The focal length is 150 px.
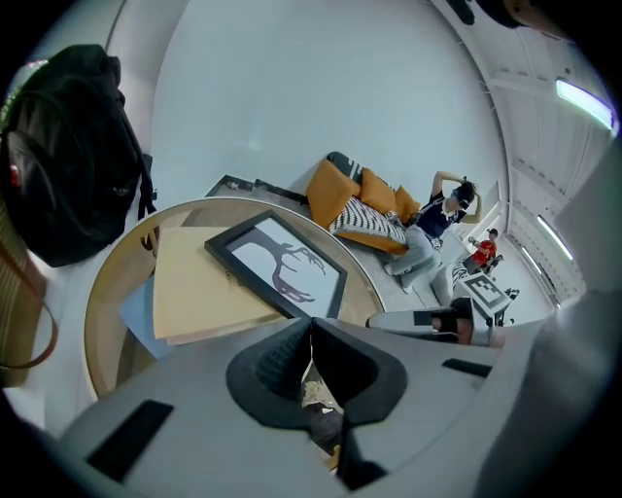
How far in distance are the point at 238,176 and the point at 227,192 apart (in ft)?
0.812

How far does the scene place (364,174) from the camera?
1.390 m

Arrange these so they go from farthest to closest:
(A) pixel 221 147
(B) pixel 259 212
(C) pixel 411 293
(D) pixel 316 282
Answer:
(C) pixel 411 293 → (A) pixel 221 147 → (B) pixel 259 212 → (D) pixel 316 282

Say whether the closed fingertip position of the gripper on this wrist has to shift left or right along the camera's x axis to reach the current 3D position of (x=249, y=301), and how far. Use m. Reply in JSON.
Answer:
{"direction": "left", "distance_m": 0.085}

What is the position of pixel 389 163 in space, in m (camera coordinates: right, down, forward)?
(0.890, -0.943, 1.429)

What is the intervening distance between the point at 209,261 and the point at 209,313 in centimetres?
7.2

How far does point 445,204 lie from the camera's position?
118.8cm

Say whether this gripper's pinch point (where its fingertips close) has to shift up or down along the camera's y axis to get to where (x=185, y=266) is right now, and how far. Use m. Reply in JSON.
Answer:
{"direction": "up", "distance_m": 0.029}

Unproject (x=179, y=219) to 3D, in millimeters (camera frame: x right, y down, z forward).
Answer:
(-311, -66, 279)

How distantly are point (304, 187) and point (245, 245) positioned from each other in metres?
1.479

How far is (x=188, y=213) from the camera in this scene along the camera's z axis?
29.9 cm

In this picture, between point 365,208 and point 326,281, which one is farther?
point 365,208

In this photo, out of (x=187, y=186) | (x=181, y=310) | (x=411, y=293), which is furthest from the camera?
(x=411, y=293)

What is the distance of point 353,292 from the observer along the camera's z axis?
43.3cm

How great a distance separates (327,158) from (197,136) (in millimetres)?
1152

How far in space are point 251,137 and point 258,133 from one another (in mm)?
70

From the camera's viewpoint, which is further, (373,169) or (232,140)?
(373,169)

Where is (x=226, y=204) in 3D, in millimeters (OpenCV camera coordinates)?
(-237, -120, 379)

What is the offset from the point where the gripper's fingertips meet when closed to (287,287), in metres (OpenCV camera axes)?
(-0.041, 0.004, 0.093)

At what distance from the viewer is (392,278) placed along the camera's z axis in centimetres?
147.6

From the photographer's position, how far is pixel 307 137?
117.0cm

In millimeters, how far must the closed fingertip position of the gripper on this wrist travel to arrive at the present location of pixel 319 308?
104

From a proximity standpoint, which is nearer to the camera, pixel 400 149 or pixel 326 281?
pixel 326 281

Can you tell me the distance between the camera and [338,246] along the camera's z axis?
48.5 centimetres

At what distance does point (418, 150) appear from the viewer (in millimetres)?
1314

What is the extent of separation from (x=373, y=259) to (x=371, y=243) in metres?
0.316

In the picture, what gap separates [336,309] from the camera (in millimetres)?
222
